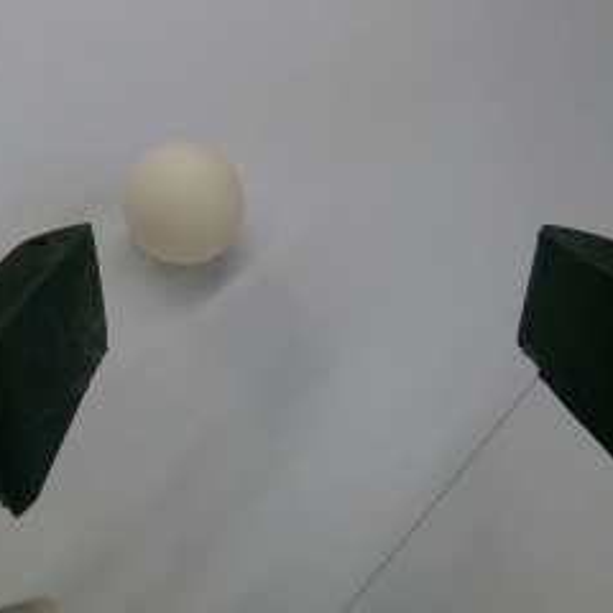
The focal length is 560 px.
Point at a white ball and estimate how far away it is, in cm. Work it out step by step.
Location: (182, 190)
Edge pixels: (172, 262), (195, 145)
Span in pixels = √((195 - 172)² + (262 - 145)²) = 119 px
True span ≈ 3.7 cm
Distance = focal length · true span / span in pixels = 560 · 3.7 / 119 = 17.4 cm
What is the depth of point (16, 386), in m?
0.07
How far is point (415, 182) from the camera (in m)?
0.23
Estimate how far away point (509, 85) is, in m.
0.27
